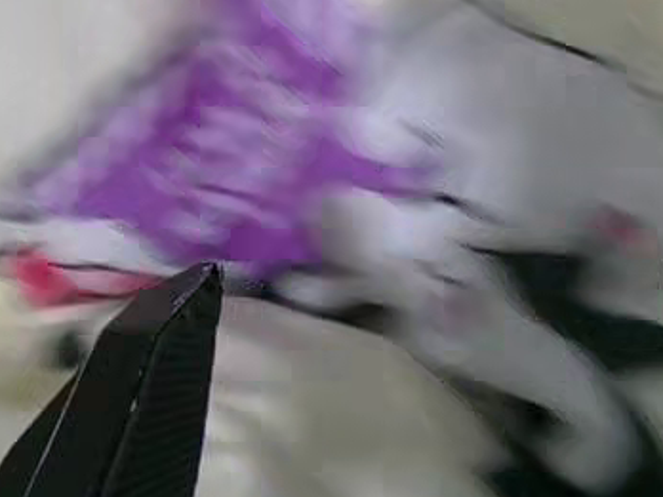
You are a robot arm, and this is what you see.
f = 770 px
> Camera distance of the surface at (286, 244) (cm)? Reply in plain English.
The surface at (286, 244) has a depth from the camera of 18.8 cm.
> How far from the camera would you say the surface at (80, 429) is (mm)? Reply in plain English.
Seen from the camera, the surface at (80, 429) lies at a depth of 77 mm.
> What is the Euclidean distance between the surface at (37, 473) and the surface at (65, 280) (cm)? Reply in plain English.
The distance of the surface at (37, 473) from the surface at (65, 280) is about 14.8 cm.
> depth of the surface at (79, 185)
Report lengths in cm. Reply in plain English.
The depth of the surface at (79, 185) is 19.8 cm.
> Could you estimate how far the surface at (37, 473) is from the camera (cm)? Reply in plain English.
From the viewpoint of this photo, the surface at (37, 473) is 7.4 cm away.
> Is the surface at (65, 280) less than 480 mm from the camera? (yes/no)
Yes.
